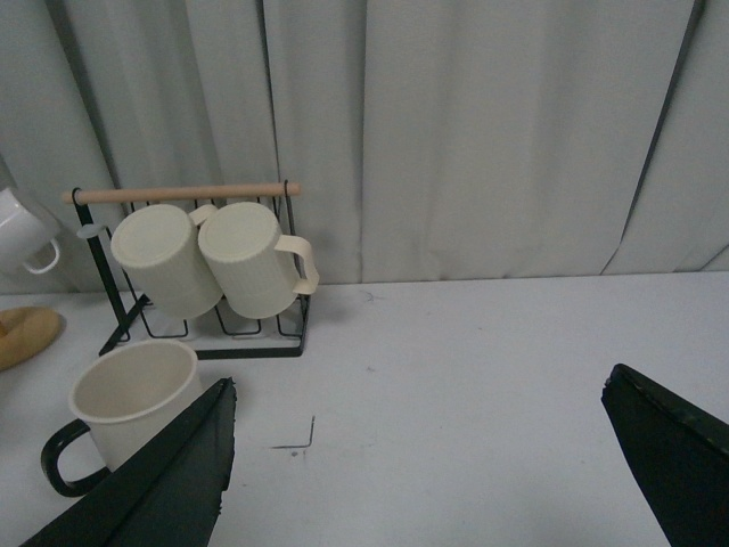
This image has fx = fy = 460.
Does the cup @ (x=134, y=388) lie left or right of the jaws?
left

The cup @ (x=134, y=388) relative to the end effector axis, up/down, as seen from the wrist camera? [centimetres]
down: 21.5 centimeters

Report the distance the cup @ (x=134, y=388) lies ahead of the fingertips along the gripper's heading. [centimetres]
22.2 centimeters

